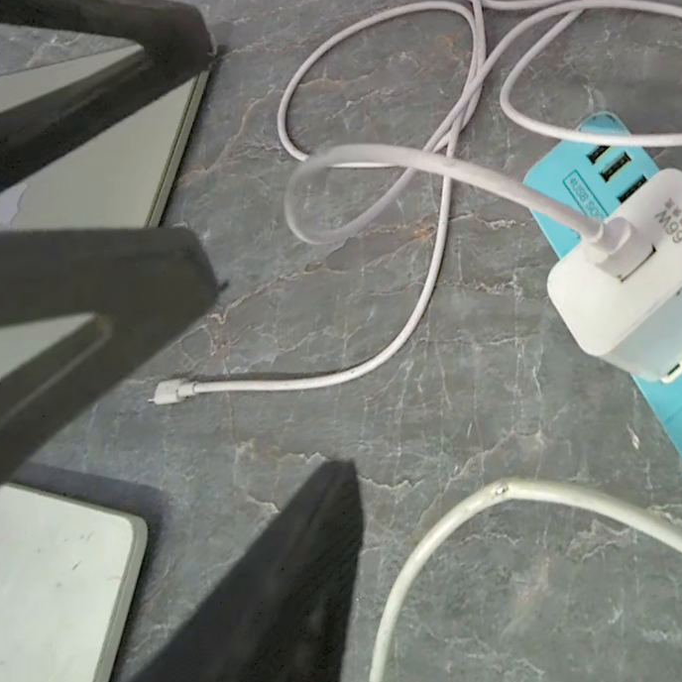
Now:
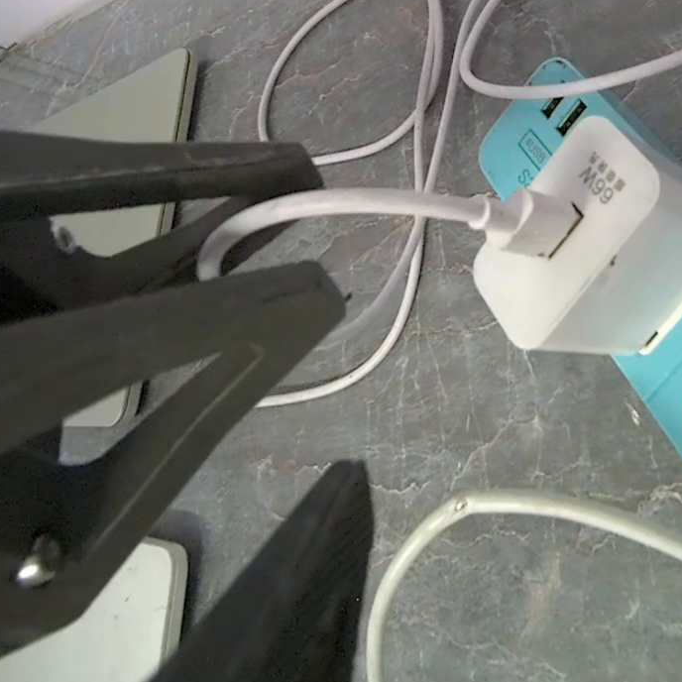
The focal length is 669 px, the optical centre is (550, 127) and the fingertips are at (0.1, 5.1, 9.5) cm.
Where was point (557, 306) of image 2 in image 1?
[624, 324]
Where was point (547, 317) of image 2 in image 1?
[614, 332]
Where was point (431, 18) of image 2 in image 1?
[475, 51]
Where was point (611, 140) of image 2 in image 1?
out of view
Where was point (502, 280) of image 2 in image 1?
[577, 293]
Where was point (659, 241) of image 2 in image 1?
out of view
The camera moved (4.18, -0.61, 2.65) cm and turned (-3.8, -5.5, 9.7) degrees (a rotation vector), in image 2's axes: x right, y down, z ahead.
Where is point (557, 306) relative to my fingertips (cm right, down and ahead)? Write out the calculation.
In image 1: (624, 324)
Lens distortion: small
Corrected for the turn = (624, 324) rotated by (3.8, 5.5, -9.7) degrees = (717, 259)
Parallax in x = 717 - 557 = 160 px
Pixels from centre = 717 - 550 = 167 px
Depth = (focal length * move right - pixels from centre * move ahead) / parallax = (669 * 4.18 - 167 * 2.65) / 160 = (2796.42 - 442.55) / 160 = 2353.87 / 160 = 14.7 cm
Right of the camera ~ 0.2 cm
Down from the camera ~ 3.7 cm
Offset = (right, down, depth) - fingertips = (0.2, 3.7, 14.7) - (0.1, 5.1, 9.5) = (0.1, -1.4, 5.2) cm
Would closing now pinch that exact spot? no
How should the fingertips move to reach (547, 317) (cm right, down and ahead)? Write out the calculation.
In image 1: (614, 332)
Lens distortion: small
Corrected for the turn = (614, 332) rotated by (3.8, 5.5, -9.7) degrees = (708, 268)
Parallax in x = 708 - 547 = 161 px
Pixels from centre = 708 - 550 = 158 px
Depth = (focal length * move right - pixels from centre * move ahead) / parallax = (669 * 4.18 - 158 * 2.65) / 161 = (2796.42 - 418.7) / 161 = 2377.72 / 161 = 14.8 cm
Right of the camera ~ -0.1 cm
Down from the camera ~ 3.9 cm
Offset = (right, down, depth) - fingertips = (-0.1, 3.9, 14.8) - (0.1, 5.1, 9.5) = (-0.2, -1.2, 5.3) cm
Would closing now pinch that exact spot? no
